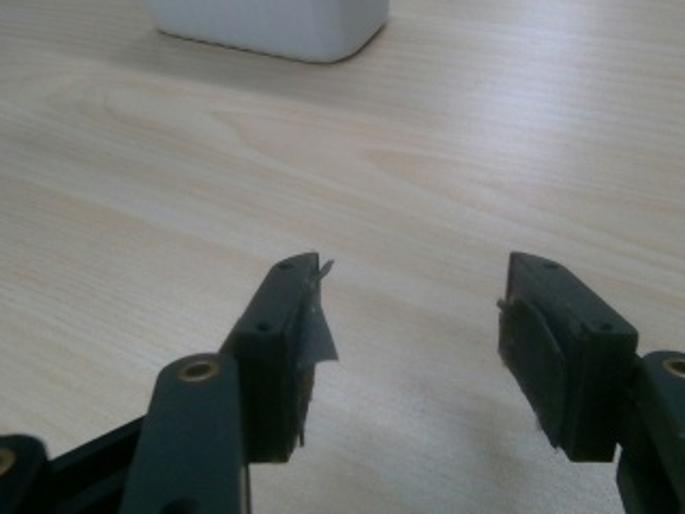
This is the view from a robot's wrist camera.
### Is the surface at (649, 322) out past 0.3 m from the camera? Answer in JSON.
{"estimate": false}

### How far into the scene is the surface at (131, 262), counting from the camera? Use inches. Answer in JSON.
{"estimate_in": 7.2}

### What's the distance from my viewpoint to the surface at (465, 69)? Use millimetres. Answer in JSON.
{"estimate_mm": 229}

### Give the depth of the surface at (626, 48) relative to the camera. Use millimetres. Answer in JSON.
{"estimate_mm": 222}

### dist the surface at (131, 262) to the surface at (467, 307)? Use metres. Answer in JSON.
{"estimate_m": 0.126}

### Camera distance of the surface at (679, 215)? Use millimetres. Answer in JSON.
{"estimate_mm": 156}

